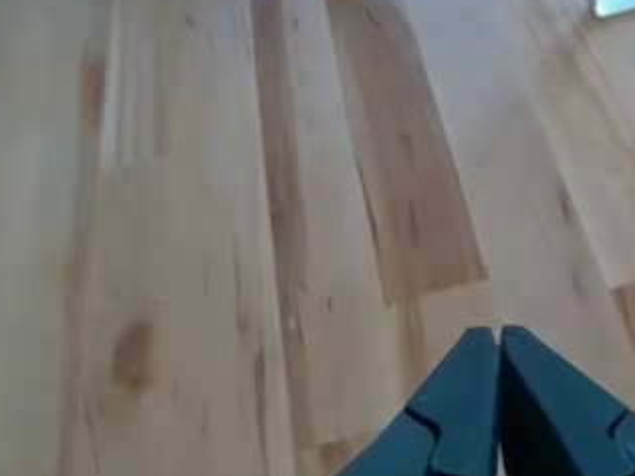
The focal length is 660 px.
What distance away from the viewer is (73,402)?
29.0 centimetres

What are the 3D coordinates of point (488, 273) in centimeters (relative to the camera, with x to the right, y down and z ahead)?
(7.1, 1.4, 26.2)

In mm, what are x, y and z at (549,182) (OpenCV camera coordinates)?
(102, -25, 277)

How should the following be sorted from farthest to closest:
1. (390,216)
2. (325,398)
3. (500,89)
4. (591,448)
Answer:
(500,89)
(390,216)
(325,398)
(591,448)

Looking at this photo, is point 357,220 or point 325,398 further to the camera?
point 357,220

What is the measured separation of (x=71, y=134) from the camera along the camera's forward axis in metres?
0.383

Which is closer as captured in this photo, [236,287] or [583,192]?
[583,192]

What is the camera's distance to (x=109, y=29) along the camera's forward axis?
0.426 meters

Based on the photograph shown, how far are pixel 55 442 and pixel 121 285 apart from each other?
0.071 m

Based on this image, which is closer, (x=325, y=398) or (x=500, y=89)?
(x=325, y=398)

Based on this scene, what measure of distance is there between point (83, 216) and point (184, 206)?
0.053 metres

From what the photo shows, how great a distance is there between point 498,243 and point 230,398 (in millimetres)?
125

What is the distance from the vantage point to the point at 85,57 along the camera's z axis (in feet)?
1.370

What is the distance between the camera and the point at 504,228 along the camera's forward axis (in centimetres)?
27.1

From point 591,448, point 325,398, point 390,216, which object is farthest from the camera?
point 390,216

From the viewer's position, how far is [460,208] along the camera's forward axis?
28.3 cm

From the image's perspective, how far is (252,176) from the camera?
1.077 ft

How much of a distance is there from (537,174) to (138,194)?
195 mm

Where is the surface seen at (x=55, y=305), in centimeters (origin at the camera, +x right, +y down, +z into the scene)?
(-11.5, 3.0, 32.1)

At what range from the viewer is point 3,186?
0.374 m

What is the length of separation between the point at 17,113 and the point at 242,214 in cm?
17.0

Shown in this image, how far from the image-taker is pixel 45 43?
0.436 metres

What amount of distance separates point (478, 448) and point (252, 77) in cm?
32.6
